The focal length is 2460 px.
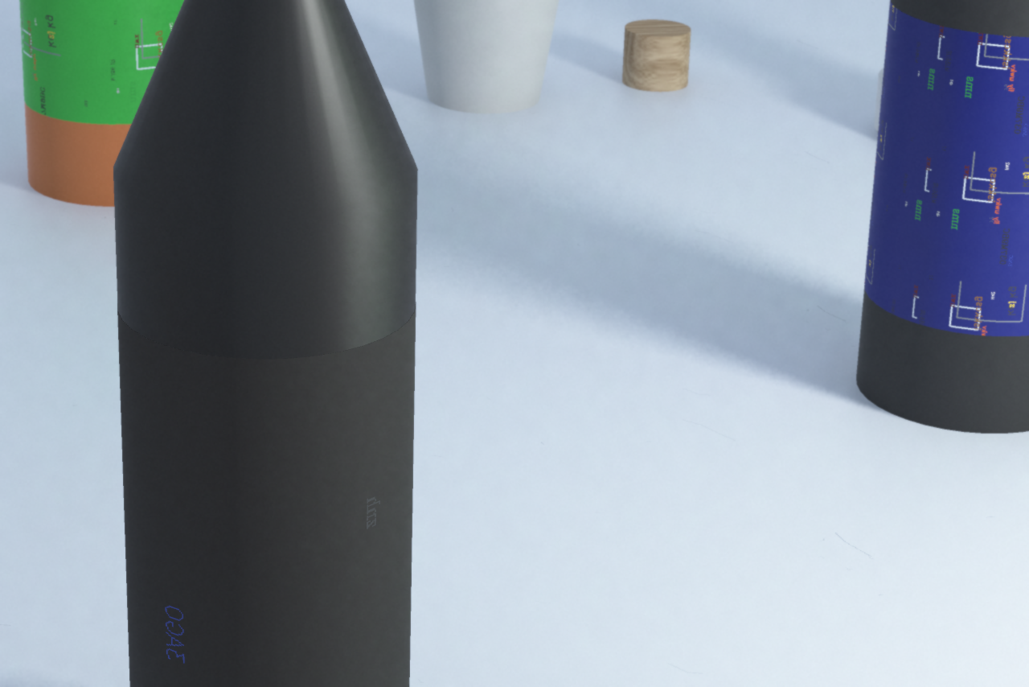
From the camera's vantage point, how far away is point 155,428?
613 mm

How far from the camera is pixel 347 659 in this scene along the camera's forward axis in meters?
0.635

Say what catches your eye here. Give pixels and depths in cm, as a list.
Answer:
- cylinder (656,55): 134.0 cm

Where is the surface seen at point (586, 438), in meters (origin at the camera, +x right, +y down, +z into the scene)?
(0.027, 0.036, 0.921)

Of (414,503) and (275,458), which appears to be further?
(414,503)

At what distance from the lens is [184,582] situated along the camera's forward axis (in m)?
0.624

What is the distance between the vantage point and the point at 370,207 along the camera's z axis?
0.593 meters

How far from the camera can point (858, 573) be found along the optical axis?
0.826m

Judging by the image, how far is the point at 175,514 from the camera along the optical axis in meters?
0.618

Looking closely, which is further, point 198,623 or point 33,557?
point 33,557

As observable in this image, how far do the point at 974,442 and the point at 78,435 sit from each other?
335 millimetres

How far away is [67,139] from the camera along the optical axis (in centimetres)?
113.7

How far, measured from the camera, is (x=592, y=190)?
1189 mm

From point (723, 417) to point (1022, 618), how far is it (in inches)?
6.96

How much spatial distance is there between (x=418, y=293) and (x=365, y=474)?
43.9 cm

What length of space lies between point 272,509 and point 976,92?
38.2 cm

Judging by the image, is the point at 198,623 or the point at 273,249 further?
the point at 198,623

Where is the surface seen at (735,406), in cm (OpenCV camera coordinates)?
(8.5, 2.4, 95.3)
